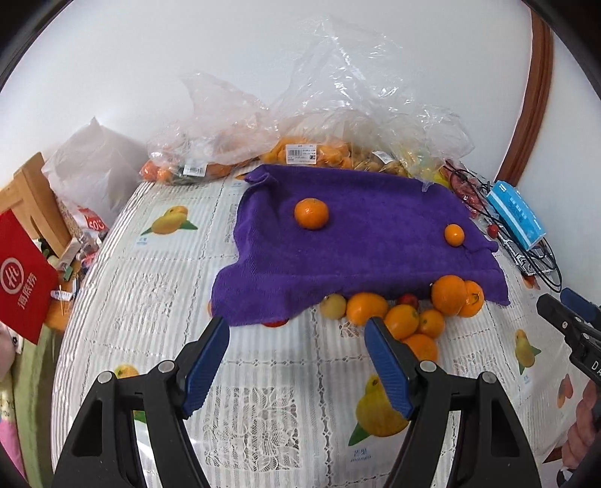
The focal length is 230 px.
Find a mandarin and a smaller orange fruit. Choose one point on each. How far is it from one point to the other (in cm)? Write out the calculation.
Mandarin: at (311, 213), depth ≈ 27.1 cm
Smaller orange fruit: at (453, 235), depth ≈ 28.0 cm
Difference in the image plane ≈ 21.3 cm
Depth difference = 28.0 − 27.1 = 0.9 cm
Total distance = √(difference in the image plane² + depth difference²) = √(21.3² + 0.9²) = 21.3 cm
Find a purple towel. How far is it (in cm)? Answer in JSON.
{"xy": [357, 255], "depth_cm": 26.8}
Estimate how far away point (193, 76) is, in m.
0.209
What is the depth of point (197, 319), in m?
0.206
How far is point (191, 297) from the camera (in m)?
0.221
